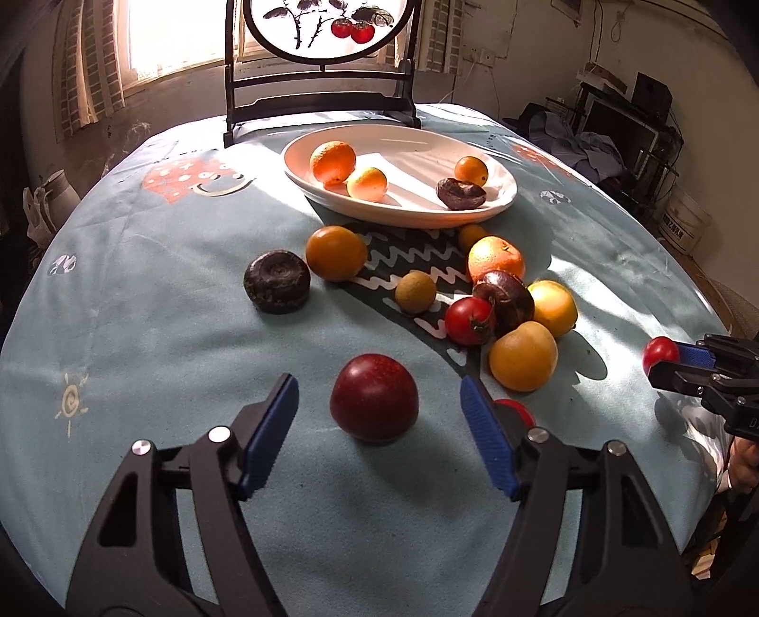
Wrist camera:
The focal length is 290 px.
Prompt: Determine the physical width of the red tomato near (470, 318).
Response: 3 centimetres

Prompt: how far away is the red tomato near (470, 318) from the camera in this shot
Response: 15 centimetres

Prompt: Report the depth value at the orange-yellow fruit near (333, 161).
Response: 25 centimetres

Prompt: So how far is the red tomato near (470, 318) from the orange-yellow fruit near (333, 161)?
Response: 19 centimetres

